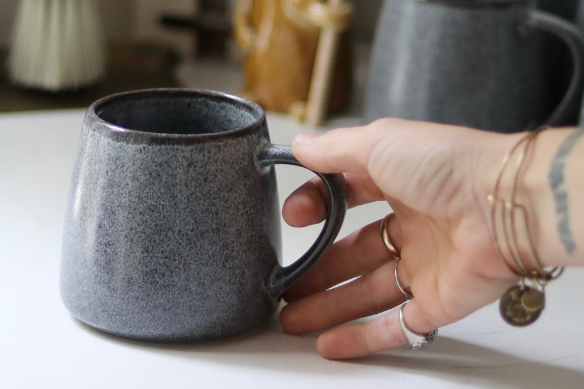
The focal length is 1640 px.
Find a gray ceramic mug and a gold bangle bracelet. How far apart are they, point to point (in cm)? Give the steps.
Gray ceramic mug: pixel (179, 218), depth ≈ 69.8 cm
Gold bangle bracelet: pixel (509, 243), depth ≈ 68.9 cm
Offset in the image plane ≈ 13.9 cm
Depth offset = 69.8 - 68.9 = 0.9 cm
Total distance = √(offset in the image plane² + depth offset²) = √(13.9² + 0.9²) = 13.9 cm
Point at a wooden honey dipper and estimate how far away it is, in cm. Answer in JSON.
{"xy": [329, 31], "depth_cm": 98.1}
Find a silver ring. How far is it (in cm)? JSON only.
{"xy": [415, 336], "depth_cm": 72.2}
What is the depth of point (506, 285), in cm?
70.5
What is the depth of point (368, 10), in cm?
117.2
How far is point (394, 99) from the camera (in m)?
0.919
